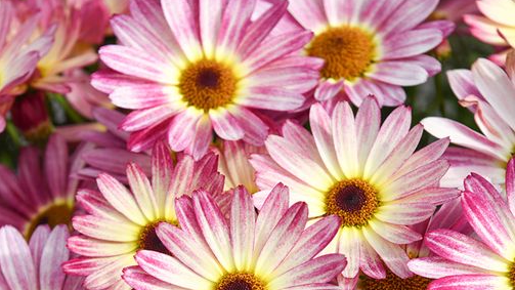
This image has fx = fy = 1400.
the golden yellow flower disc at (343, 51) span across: 0.02 m
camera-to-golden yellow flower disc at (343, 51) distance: 0.37 m
